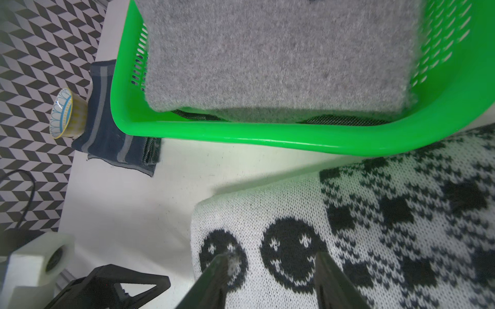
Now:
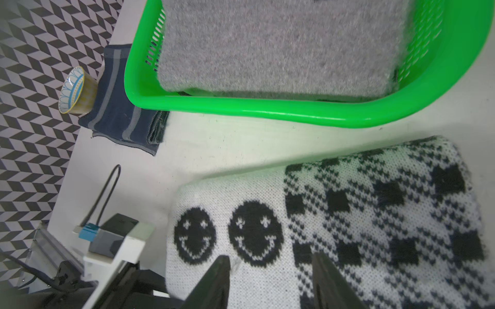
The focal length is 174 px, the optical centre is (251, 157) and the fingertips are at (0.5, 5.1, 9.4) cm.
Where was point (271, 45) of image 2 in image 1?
[265, 56]
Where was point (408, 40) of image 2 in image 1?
[423, 41]
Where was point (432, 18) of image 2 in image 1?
[453, 14]
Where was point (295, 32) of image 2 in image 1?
[290, 40]
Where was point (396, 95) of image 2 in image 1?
[416, 119]
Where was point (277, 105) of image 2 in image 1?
[276, 131]
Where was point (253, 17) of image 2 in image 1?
[242, 25]
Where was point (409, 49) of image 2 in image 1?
[423, 50]
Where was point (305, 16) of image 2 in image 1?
[300, 20]
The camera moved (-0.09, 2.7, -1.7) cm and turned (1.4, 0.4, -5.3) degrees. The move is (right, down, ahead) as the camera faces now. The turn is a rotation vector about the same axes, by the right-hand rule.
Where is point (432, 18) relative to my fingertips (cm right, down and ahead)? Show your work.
In image 1: (453, 14)
Lens distortion: small
Corrected for the turn = (453, 14) rotated by (-1.4, -0.4, 5.3) degrees = (458, 41)
Parallax in x = 458 - 432 = 26 px
Pixels from centre = 458 - 251 = 207 px
Depth = (focal length * move right - pixels from centre * move ahead) / parallax = (174 * (-0.09) - 207 * (-1.7)) / 26 = (-15.66 - (-351.9)) / 26 = 336.24 / 26 = 12.9 cm
Right of the camera: about 13.5 cm
Down from the camera: about -9.7 cm
From the fingertips = (right, down, depth) - fingertips = (13.5, -9.7, 12.9) - (0.5, 5.1, 9.4) = (13.0, -14.8, 3.5) cm
Between the fingers? no
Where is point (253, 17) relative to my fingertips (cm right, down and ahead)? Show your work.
In image 1: (242, 25)
Lens distortion: small
Corrected for the turn = (242, 25) rotated by (-1.4, -0.4, 5.3) degrees = (253, 31)
Parallax in y = 31 - 17 = 14 px
Pixels from centre = 31 - 157 = -126 px
Depth = (focal length * move down - pixels from centre * move ahead) / parallax = (174 * 2.7 - (-126) * (-1.7)) / 14 = (469.8 - 214.2) / 14 = 255.6 / 14 = 18.3 cm
Right of the camera: about 0.2 cm
Down from the camera: about -13.8 cm
From the fingertips = (right, down, depth) - fingertips = (0.2, -13.8, 18.3) - (0.5, 5.1, 9.4) = (-0.3, -18.9, 8.9) cm
Between the fingers? no
